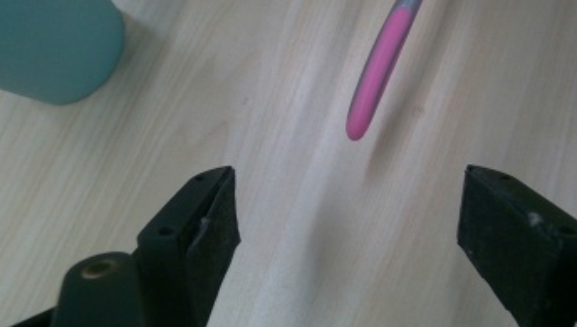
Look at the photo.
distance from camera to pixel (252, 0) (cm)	20
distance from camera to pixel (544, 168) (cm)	15
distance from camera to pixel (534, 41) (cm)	16
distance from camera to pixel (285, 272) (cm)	17
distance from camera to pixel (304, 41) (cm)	19
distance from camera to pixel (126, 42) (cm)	21
